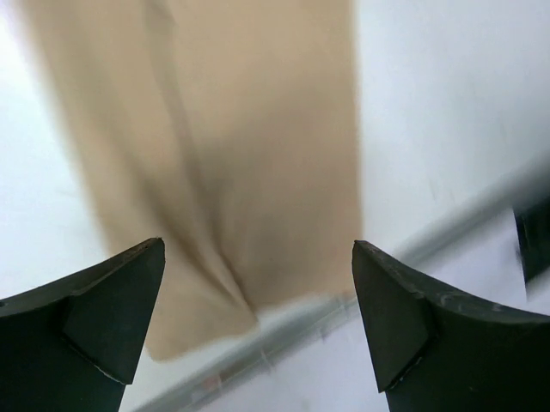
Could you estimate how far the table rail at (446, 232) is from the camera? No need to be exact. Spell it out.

Three hundred twenty-five millimetres

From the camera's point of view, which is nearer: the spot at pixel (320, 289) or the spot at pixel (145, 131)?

The spot at pixel (145, 131)

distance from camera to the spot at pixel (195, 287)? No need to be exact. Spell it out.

Two hundred ninety-one millimetres

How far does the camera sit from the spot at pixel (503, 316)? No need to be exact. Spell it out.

Sixty-five millimetres

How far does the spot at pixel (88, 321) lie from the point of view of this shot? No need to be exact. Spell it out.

Eighty-nine millimetres

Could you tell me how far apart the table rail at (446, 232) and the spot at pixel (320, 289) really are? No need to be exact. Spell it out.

One hundred thirty-four millimetres

